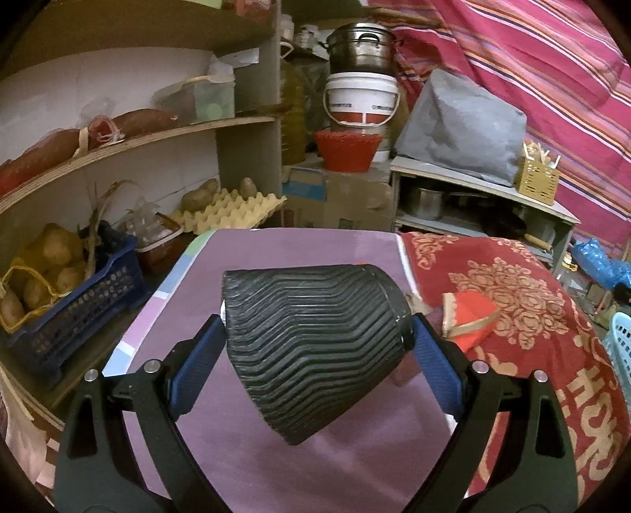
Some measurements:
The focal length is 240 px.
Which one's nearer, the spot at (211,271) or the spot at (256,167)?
spot at (211,271)

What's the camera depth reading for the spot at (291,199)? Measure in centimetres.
79.2

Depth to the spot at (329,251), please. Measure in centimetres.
38.4

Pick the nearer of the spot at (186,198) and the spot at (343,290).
spot at (343,290)

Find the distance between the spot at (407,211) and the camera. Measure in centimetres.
87.5

